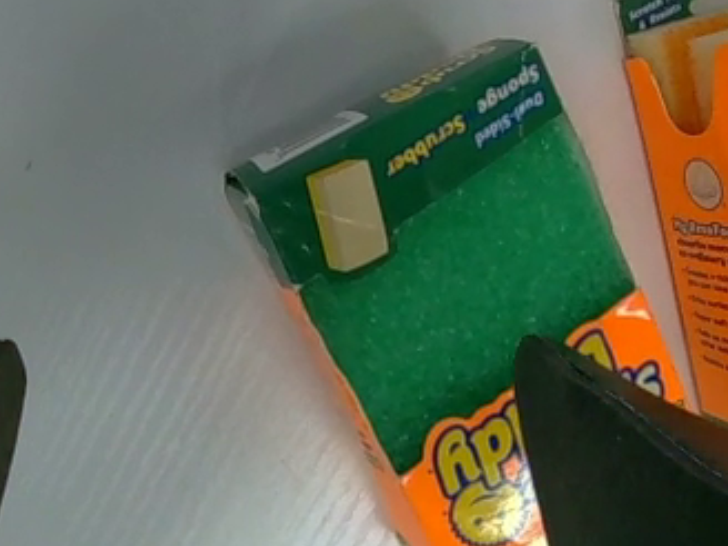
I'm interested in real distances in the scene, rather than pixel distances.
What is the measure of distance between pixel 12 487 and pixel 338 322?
0.105 m

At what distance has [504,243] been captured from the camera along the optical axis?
0.193 m

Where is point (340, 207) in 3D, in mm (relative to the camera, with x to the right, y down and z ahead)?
(-5, -13, 178)

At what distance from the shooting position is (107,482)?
0.227m

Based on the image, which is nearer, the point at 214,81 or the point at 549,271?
the point at 549,271

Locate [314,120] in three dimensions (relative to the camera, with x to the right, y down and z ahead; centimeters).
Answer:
(-1.3, -4.0, 22.5)

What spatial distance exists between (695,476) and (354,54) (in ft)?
0.519

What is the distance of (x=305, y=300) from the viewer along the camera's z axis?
0.183m

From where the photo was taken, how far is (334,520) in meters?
0.244

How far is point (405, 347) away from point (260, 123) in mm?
72

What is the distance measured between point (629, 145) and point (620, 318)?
6.6cm

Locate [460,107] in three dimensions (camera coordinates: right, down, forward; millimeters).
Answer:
(19, -34, 182)

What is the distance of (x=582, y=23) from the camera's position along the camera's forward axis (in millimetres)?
239

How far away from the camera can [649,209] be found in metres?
0.251

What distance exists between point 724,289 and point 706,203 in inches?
0.92

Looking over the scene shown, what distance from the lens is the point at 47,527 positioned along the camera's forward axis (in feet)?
0.738

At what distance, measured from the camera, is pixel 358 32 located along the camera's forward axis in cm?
22.4

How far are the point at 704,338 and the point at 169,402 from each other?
0.147 meters

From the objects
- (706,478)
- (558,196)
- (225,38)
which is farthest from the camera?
(225,38)

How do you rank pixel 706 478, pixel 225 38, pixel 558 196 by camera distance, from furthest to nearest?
pixel 225 38, pixel 558 196, pixel 706 478

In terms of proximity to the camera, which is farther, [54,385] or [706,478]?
[54,385]

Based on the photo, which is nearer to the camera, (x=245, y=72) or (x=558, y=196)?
(x=558, y=196)

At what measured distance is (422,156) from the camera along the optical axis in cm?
18.1
